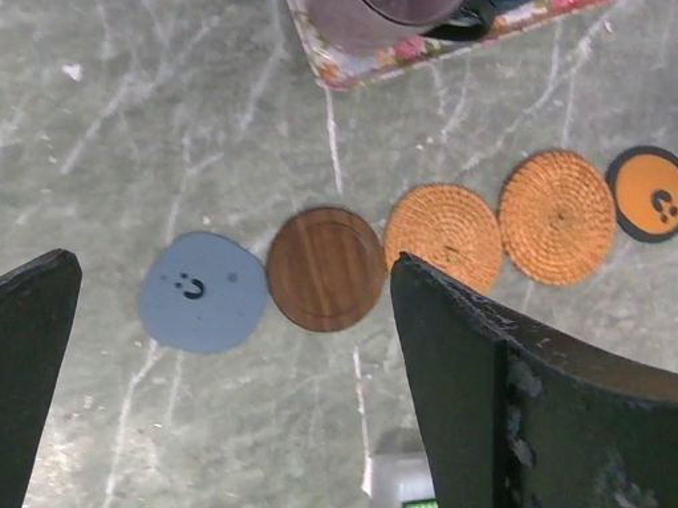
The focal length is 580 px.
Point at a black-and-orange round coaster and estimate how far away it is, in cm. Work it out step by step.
Location: (648, 175)
Edge pixels: (640, 146), (665, 240)
Apparent size = √((665 - 640)² + (240 - 146)²) = 97 px
Actual size ≈ 8.3 cm
Distance = focal length · actual size / apparent size = 580 · 8.3 / 97 = 49.6 cm
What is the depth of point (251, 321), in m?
0.406
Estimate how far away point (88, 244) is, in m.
0.386
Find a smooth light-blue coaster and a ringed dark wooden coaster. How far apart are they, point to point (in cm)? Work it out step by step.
Smooth light-blue coaster: pixel (203, 295), depth ≈ 40.0 cm
Ringed dark wooden coaster: pixel (324, 263), depth ≈ 41.5 cm
Difference across the image ≈ 8.8 cm
Depth difference = 41.5 - 40.0 = 1.5 cm
Straight-line distance = √(difference across the image² + depth difference²) = √(8.8² + 1.5²) = 8.9 cm
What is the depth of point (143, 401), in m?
0.390
